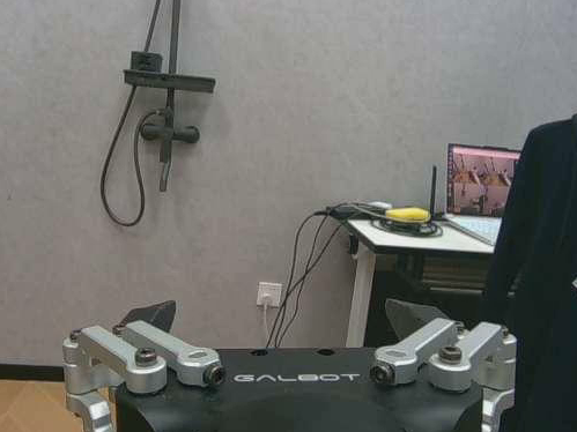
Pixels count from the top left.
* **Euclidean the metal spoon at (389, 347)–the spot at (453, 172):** Not visible
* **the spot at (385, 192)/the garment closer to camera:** The garment
